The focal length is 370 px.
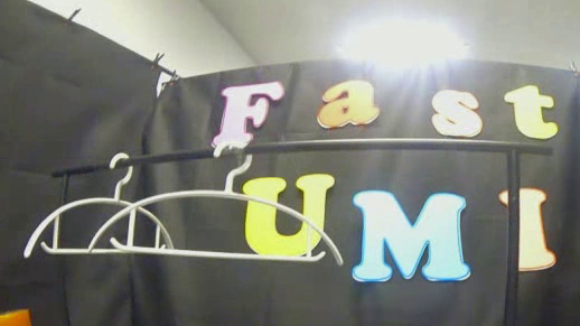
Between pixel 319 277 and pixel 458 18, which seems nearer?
pixel 319 277

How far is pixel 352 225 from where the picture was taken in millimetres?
1039

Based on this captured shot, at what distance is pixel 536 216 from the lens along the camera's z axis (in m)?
0.88

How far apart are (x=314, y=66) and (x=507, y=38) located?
1.94 meters

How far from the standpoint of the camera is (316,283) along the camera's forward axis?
92.3 cm

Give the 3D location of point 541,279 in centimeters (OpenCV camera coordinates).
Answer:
(71.5, 35.9, 79.6)

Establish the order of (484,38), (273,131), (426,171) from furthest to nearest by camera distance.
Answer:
(484,38) → (273,131) → (426,171)

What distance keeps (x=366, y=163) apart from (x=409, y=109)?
283 mm

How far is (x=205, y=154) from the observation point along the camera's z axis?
0.57 meters

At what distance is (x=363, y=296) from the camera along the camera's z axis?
875mm

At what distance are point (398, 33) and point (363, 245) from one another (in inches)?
90.56

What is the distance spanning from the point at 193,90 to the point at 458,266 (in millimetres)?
1310

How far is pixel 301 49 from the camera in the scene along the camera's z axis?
3.06 metres

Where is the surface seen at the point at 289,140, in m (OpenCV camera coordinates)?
(-0.005, -0.090, 1.275)

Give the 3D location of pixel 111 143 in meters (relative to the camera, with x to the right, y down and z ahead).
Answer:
(-0.699, -0.126, 1.275)

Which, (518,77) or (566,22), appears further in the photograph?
(566,22)

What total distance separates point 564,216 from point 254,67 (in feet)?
4.38

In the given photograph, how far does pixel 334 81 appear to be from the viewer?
1.36 meters

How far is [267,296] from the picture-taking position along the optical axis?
94.1 cm

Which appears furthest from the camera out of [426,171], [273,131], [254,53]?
[254,53]

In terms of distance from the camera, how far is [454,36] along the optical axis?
99.04 inches

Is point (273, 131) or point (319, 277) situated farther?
point (273, 131)

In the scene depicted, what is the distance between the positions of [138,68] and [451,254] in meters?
1.51
